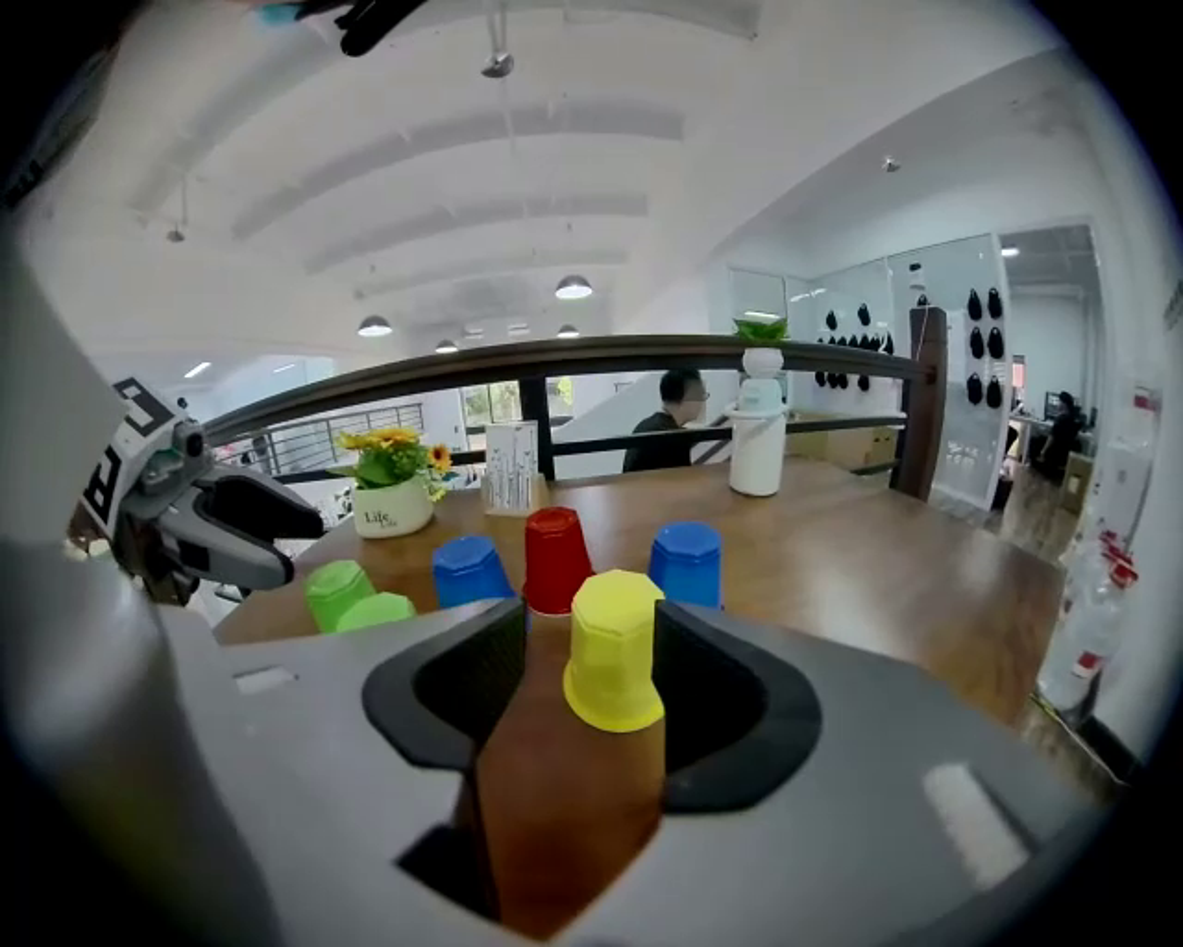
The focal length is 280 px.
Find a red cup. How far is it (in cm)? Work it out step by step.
Location: (557, 550)
Edge pixels: (526, 560), (589, 562)
Apparent size = √((589 − 526)² + (562 − 560)²) = 63 px
Physical size ≈ 5.3 cm
Distance = focal length × physical size ÷ apparent size = 280 × 5.3 ÷ 63 = 23.6 cm
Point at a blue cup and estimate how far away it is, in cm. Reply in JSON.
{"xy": [466, 566], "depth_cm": 17.4}
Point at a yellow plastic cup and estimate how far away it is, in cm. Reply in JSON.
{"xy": [610, 692], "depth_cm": 12.4}
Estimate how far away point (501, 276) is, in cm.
398.7
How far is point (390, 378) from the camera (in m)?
0.527
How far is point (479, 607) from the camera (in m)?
0.093
